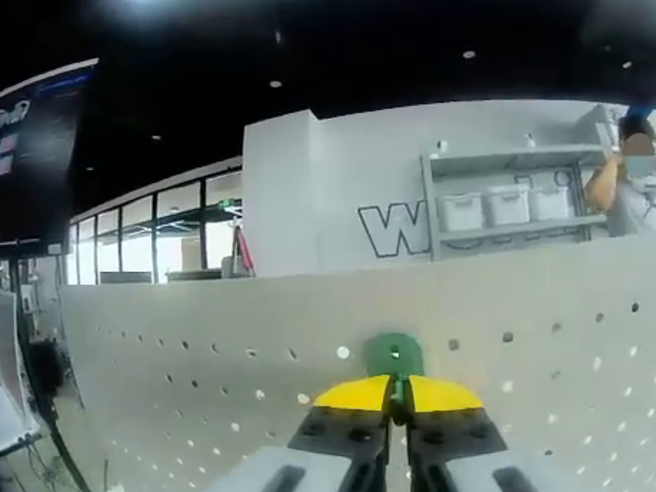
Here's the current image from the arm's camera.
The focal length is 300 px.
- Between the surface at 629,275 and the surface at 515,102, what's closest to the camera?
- The surface at 629,275.
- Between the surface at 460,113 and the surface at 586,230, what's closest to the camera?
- The surface at 586,230.
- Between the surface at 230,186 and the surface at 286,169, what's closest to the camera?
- The surface at 286,169.
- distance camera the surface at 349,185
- 2.74 m.
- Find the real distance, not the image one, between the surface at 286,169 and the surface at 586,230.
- 2.78 m.
